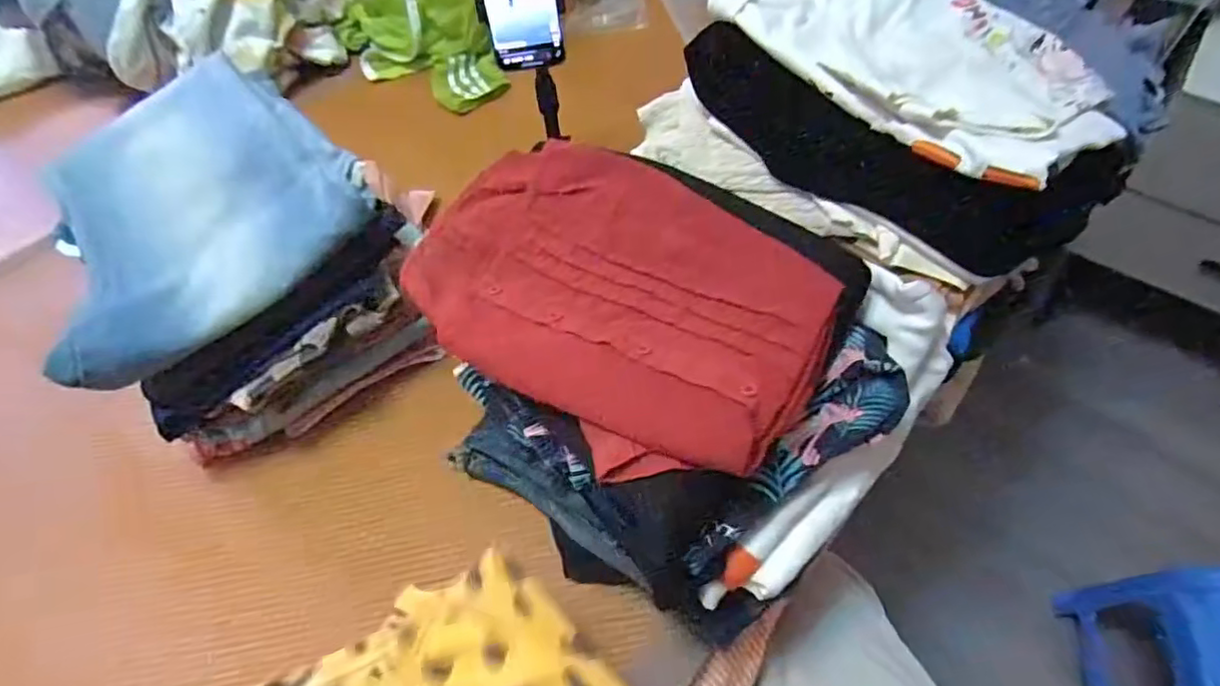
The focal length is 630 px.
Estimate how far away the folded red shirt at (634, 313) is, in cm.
45.8
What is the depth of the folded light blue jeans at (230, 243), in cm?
55.9
